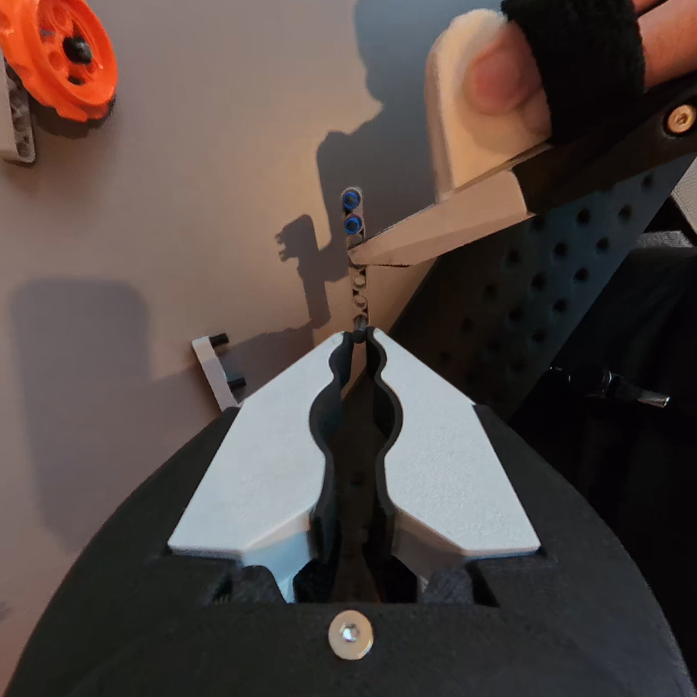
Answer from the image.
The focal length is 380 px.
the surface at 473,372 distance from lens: 8.5 in
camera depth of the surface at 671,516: 8.7 in
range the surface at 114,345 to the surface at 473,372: 7.2 in
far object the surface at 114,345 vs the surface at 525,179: the surface at 114,345
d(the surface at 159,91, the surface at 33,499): 7.5 in
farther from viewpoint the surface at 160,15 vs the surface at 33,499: the surface at 33,499
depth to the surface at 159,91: 6.4 in
